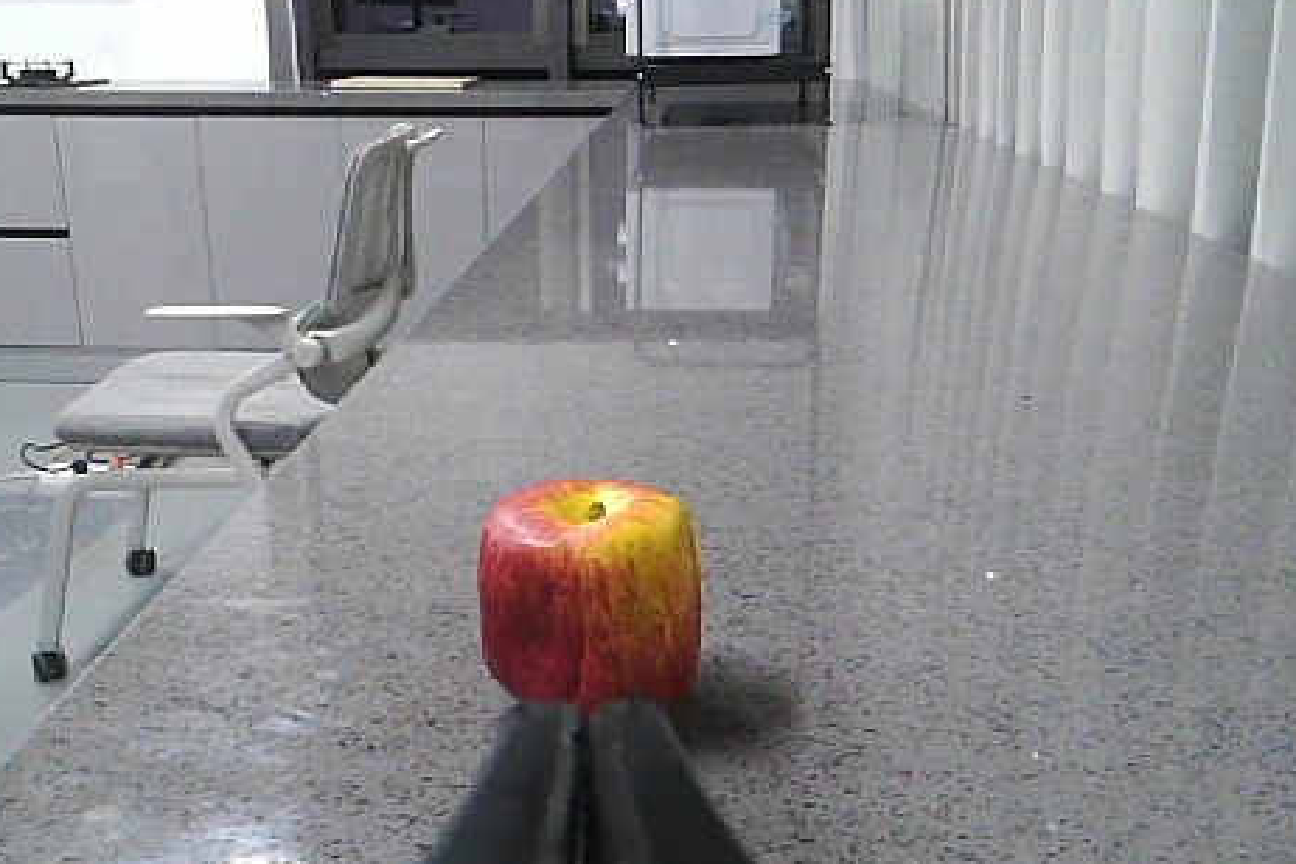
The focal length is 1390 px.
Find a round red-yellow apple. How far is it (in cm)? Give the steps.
Pixel: (590, 593)
Opposite edges: (478, 596), (702, 596)
Apparent size = 702 - 478 = 224 px
Real size: about 6.4 cm
Depth = focal length * real size / apparent size = 1390 * 6.4 / 224 = 39.7 cm
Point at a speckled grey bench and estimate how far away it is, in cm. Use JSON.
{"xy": [1039, 756], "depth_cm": 38.8}
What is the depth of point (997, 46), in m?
2.211
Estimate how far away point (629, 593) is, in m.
0.380
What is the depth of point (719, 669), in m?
0.442
